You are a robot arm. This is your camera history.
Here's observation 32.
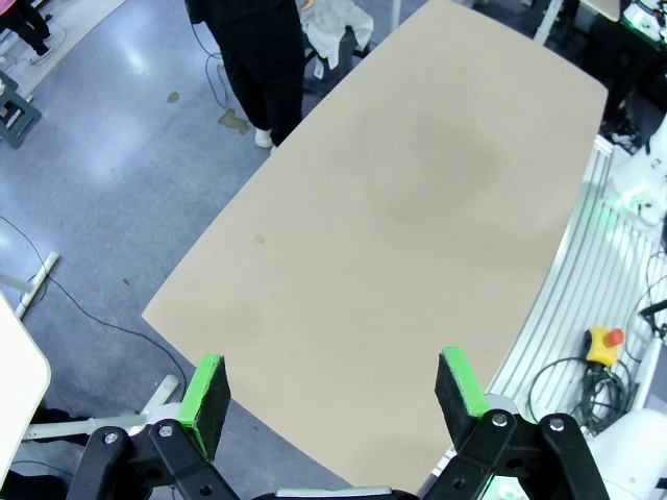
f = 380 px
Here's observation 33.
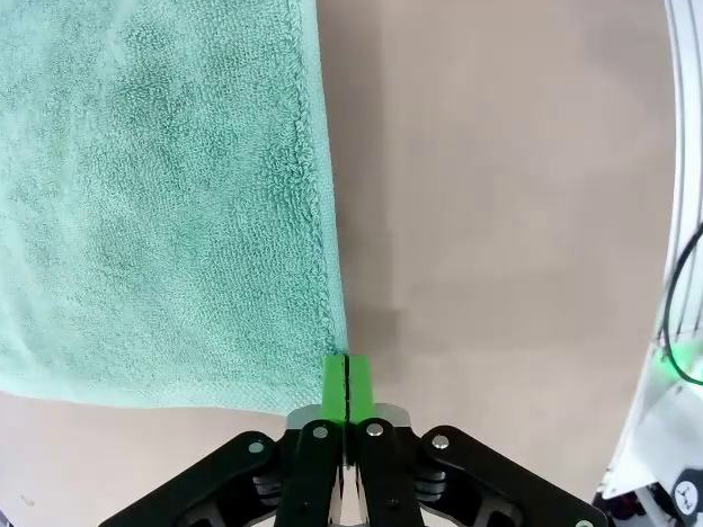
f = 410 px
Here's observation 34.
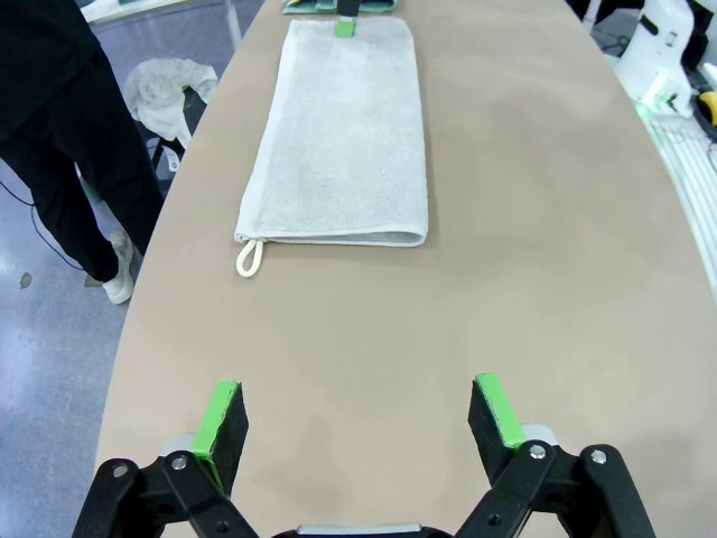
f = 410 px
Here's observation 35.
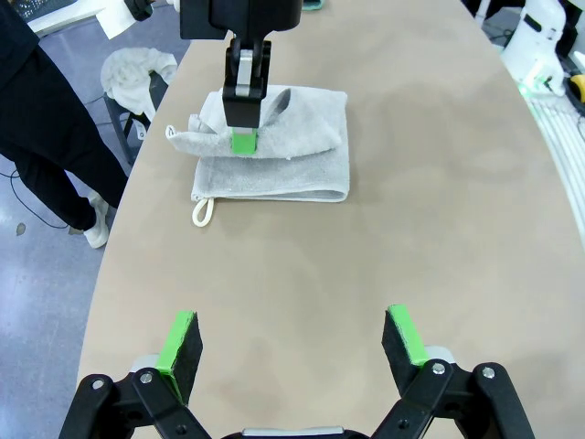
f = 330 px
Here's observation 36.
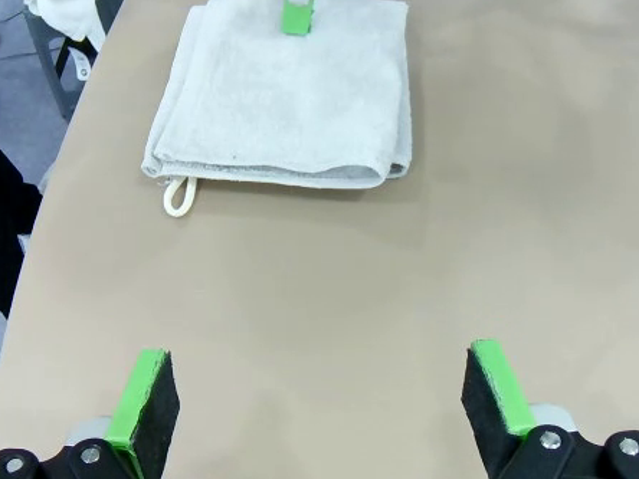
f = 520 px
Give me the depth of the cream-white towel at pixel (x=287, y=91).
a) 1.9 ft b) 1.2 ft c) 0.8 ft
b) 1.2 ft
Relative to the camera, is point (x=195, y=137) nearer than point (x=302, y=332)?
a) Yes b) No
b) No
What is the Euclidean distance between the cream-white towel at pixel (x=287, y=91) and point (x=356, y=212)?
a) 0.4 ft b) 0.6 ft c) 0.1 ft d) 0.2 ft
a) 0.4 ft
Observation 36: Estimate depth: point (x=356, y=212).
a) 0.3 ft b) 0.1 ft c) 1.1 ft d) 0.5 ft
c) 1.1 ft
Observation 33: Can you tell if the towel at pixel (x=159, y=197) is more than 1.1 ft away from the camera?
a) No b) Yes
a) No
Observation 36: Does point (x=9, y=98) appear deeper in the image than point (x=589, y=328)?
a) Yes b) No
a) Yes
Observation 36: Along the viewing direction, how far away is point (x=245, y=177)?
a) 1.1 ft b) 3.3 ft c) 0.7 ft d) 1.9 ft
a) 1.1 ft
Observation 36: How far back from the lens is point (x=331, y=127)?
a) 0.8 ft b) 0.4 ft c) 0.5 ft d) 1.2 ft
d) 1.2 ft
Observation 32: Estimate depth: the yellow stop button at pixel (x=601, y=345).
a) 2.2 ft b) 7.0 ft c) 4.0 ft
a) 2.2 ft
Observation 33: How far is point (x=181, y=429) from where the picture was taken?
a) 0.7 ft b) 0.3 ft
a) 0.7 ft
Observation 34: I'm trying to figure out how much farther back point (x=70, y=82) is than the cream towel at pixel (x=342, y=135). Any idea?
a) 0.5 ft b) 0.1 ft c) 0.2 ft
a) 0.5 ft
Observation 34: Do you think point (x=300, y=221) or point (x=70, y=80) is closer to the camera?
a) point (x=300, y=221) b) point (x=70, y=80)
a) point (x=300, y=221)
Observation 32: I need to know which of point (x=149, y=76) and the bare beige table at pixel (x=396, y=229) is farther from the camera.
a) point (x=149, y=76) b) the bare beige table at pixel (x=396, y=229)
a) point (x=149, y=76)
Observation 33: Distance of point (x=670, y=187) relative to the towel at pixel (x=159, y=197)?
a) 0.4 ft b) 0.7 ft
b) 0.7 ft
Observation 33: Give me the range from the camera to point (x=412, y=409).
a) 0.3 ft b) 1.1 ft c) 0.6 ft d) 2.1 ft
c) 0.6 ft
